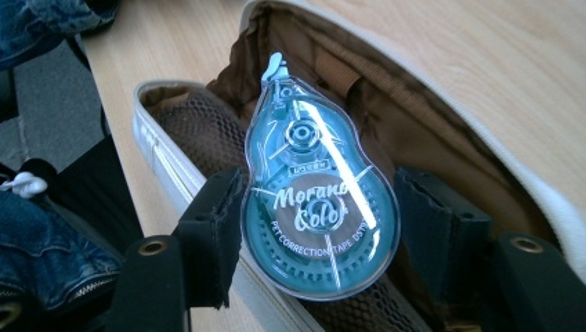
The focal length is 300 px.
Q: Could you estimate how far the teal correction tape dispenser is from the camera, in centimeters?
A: 8.0 centimeters
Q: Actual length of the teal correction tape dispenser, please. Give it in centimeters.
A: 6.1 centimeters
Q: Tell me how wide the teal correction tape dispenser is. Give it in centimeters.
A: 3.9 centimeters
